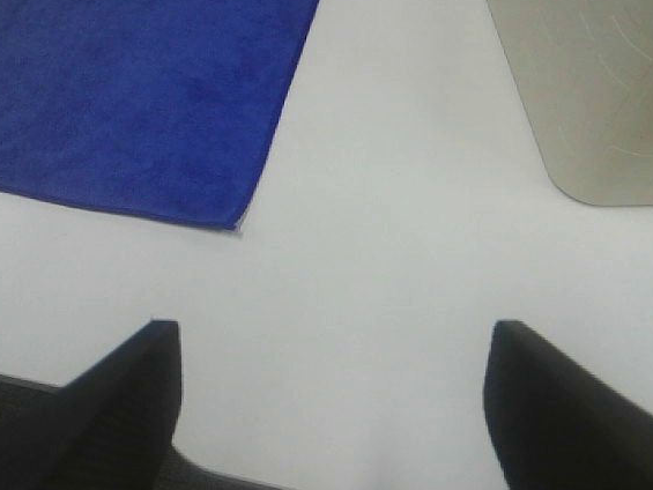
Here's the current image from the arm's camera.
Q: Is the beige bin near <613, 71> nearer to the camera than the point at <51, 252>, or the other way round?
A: beige bin near <613, 71>
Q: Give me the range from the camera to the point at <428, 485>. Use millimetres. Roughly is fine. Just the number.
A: 308
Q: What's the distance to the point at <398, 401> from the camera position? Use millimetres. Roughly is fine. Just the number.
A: 330
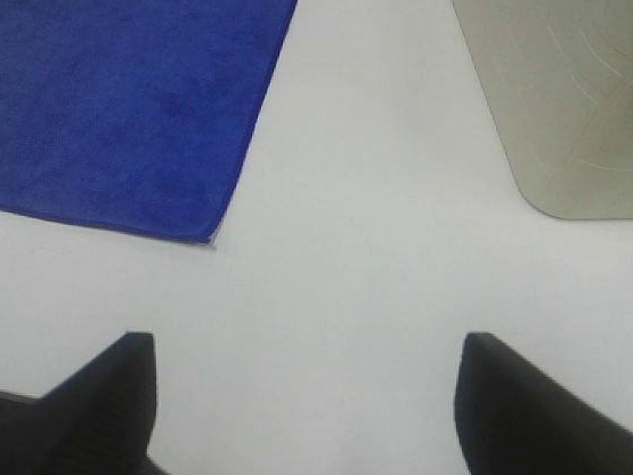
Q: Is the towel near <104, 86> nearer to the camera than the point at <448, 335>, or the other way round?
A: point at <448, 335>
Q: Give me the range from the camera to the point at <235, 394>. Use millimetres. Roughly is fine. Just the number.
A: 331
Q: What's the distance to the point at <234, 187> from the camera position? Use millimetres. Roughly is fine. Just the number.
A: 408
